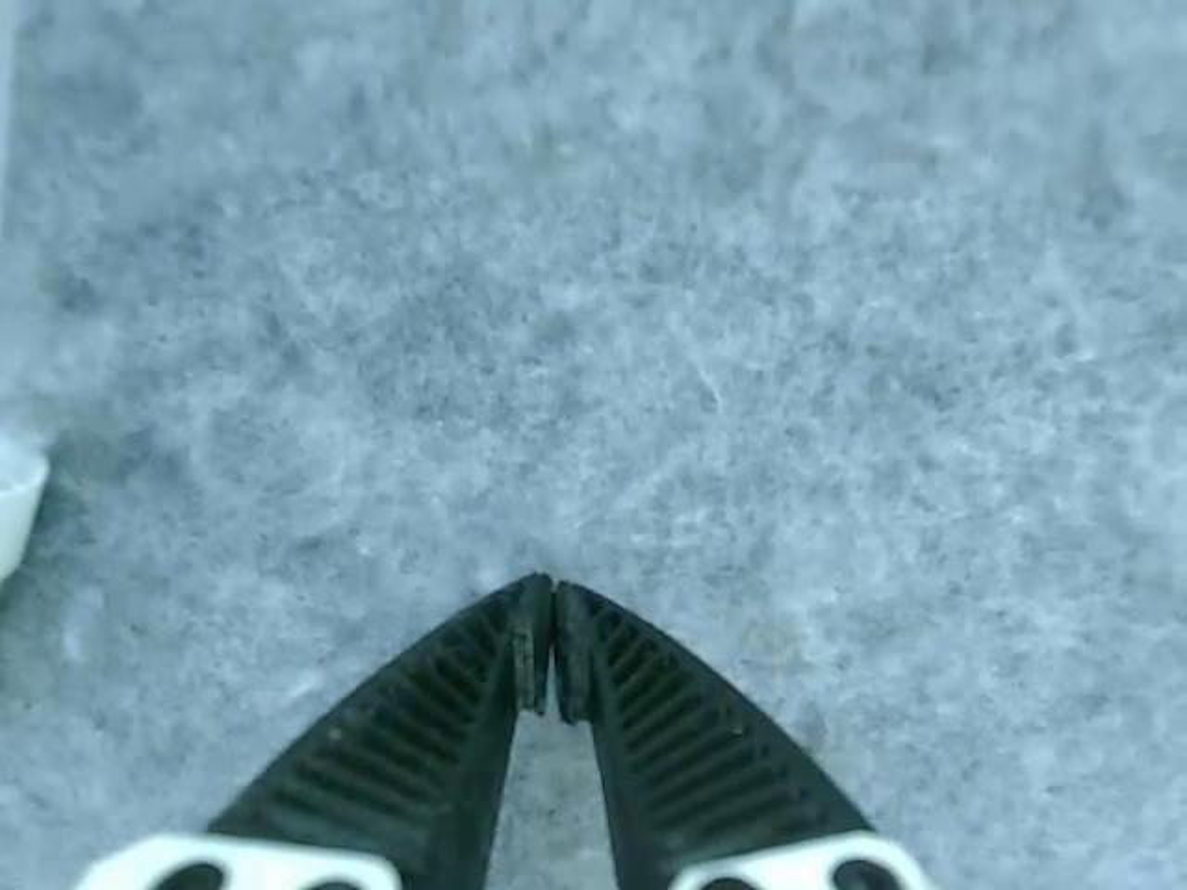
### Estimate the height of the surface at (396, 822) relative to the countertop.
1.9 inches

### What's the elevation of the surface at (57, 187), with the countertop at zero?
0.0 inches

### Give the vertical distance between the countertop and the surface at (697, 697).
0.9 inches

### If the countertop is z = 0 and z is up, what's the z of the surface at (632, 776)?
1.4 inches

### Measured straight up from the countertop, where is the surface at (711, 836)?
1.8 inches

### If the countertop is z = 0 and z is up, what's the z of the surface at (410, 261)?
0.0 inches

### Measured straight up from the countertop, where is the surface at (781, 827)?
1.7 inches

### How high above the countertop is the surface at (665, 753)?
1.3 inches

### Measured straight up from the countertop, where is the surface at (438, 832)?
1.9 inches

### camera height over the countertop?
4.5 inches

